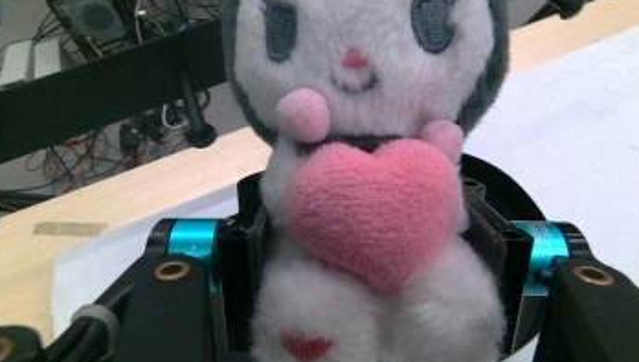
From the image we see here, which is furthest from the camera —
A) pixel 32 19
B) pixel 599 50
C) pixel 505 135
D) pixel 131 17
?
pixel 32 19

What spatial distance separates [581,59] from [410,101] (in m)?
0.40

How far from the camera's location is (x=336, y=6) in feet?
0.22

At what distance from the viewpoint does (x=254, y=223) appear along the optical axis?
0.08 metres

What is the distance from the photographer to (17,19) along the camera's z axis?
1.78 meters

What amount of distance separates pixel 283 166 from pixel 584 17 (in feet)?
1.66

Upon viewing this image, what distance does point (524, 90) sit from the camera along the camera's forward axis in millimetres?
365

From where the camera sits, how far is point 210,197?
0.34m

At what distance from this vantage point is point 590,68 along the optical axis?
373 mm

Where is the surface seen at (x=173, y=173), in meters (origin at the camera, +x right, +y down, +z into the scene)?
(-0.136, -0.007, 0.370)

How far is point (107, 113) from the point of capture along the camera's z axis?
0.14m

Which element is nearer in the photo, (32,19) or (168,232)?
(168,232)

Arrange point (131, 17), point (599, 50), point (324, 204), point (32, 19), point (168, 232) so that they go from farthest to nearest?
point (32, 19), point (131, 17), point (599, 50), point (168, 232), point (324, 204)

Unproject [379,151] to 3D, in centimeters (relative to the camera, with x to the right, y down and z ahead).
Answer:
(1.0, -0.5, 6.9)

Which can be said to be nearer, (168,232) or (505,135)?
(168,232)

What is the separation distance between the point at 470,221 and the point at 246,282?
0.05 m

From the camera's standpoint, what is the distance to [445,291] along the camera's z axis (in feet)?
0.21

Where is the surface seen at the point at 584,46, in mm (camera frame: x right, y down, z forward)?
(260, -132, 390)

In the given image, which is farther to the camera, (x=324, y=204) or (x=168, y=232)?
(x=168, y=232)

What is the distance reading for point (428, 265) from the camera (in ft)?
0.22

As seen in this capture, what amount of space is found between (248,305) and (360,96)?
46 mm

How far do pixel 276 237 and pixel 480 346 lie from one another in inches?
1.63
